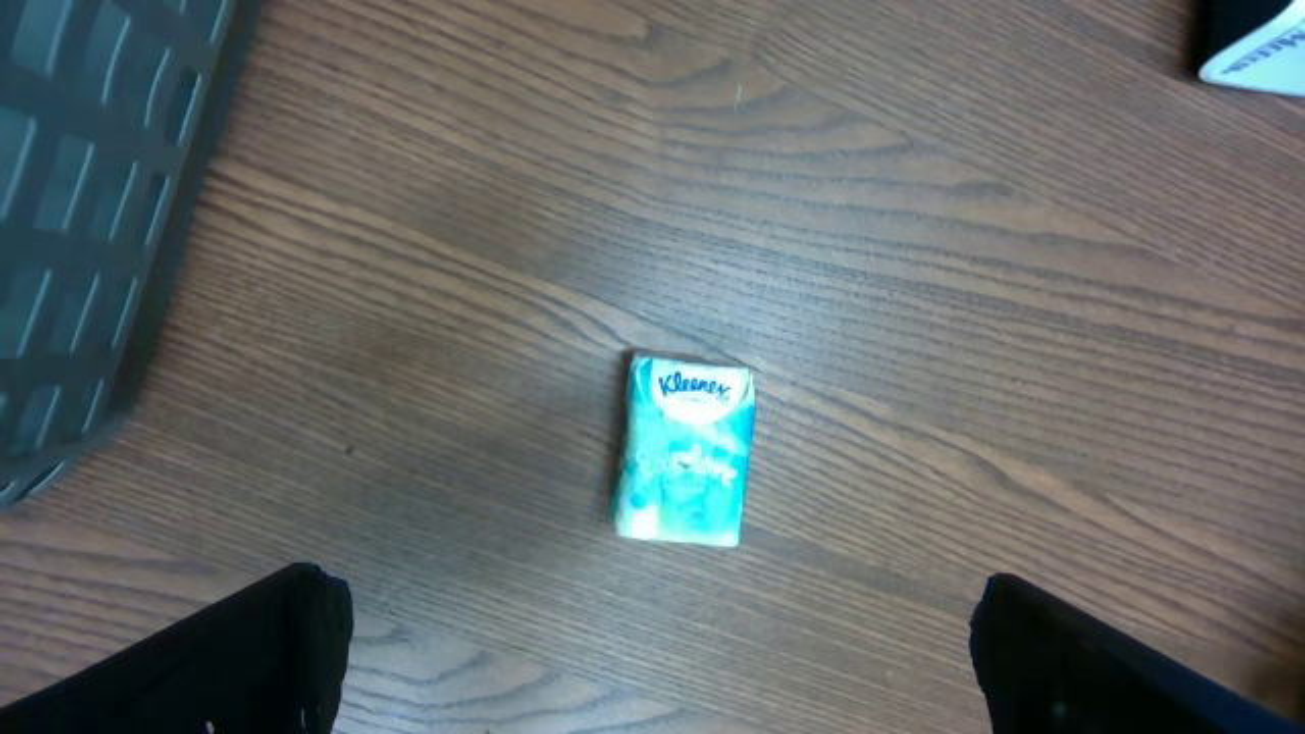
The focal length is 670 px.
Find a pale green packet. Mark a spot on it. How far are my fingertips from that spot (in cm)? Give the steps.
Where the fingertips would meet: at (648, 603), depth ≈ 9.5 cm
Pale green packet: at (682, 488), depth ≈ 26.9 cm
Forward = object depth − fingertip depth = 26.9 − 9.5 = 17.4 cm
Right of the fingertips ≈ 1.2 cm
Down from the fingertips ≈ 1.5 cm
Distance = √(forward² + right² + down²) = √(17.4² + 1.2² + 1.5²) = 17.5 cm
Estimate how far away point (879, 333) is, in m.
0.307
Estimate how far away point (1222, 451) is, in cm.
33.4
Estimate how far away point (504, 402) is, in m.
0.287
